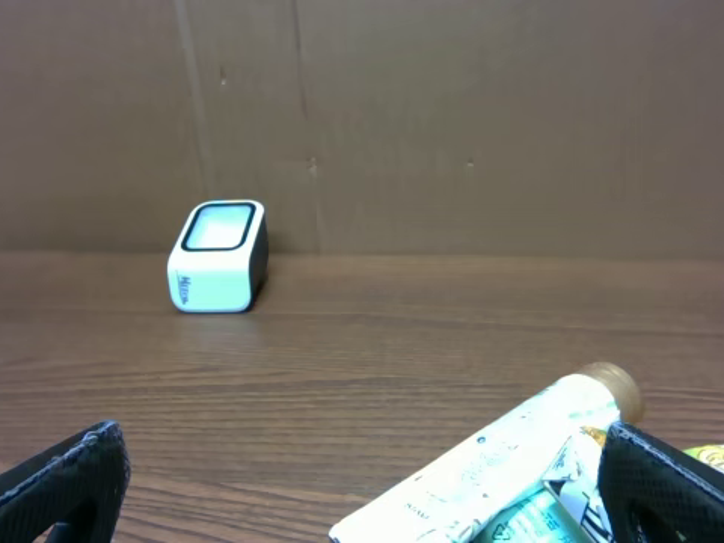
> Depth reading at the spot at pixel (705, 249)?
57.4 centimeters
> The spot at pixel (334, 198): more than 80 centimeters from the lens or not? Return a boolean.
False
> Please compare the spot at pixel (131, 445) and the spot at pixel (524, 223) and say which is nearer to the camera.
The spot at pixel (131, 445)
